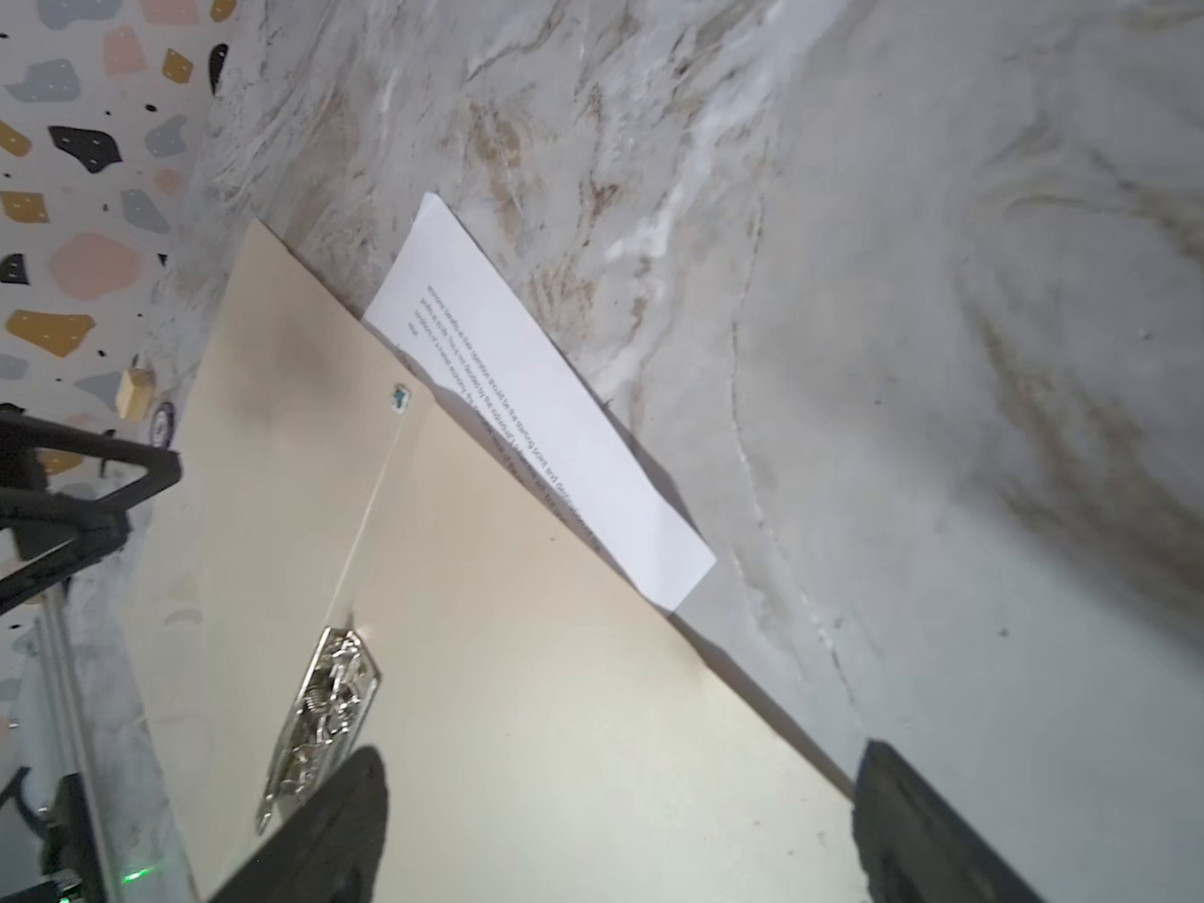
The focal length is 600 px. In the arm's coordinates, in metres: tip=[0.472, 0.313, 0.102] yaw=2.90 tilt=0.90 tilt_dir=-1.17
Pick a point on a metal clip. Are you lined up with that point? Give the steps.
Metal clip: pixel (342, 678)
Where the gripper would land if lowered straight down: (792, 697)
Offset right in the image ≈ -0.212 m
Offset up in the image ≈ -0.014 m (as if seen from straight overhead; perspective puts the point's pixel above the landing spot)
Image right, in the arm's axes = (cos(yaw), sin(yaw)) = (cos(2.90), sin(2.90)) = (-0.971, 0.239)
Image up, in the arm's axes = (-sin(yaw), cos(yaw)) = (-0.239, -0.971)
Move = offset right · image right + offset up · image up = -0.212 · (-0.971, 0.239) + (-0.014) · (-0.239, -0.971) = (0.209, -0.037) m
New position = tip + move = (0.472, 0.313) + (0.209, -0.037) = (0.681, 0.276) m
Length of the move = √(0.209² + (-0.037)²) = 0.212 m
Lined up (within 0.02 m)? 0.212 ≥ 0.02, so no
